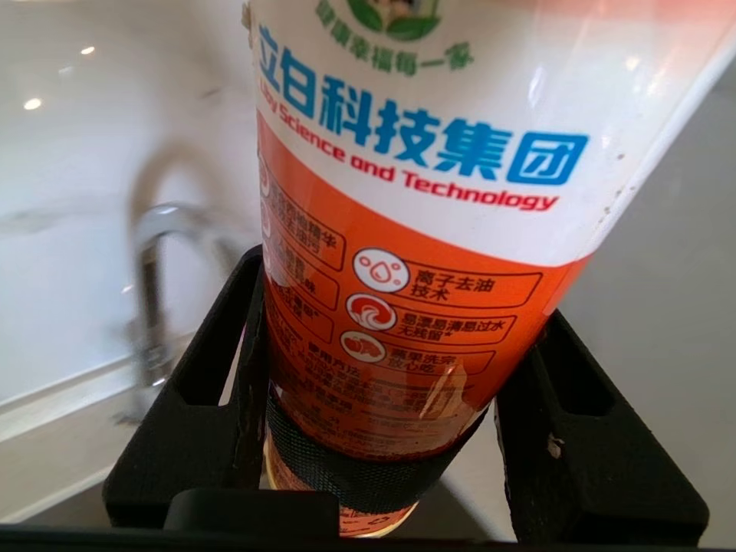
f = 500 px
depth reading for the spot at (x=560, y=531)	6 cm
depth reading for the spot at (x=448, y=146)	5 cm
depth reading for the spot at (x=619, y=243)	51 cm
depth reading for the spot at (x=4, y=300)	41 cm
depth reading for the spot at (x=130, y=100)	38 cm
depth reading for the spot at (x=298, y=418)	9 cm
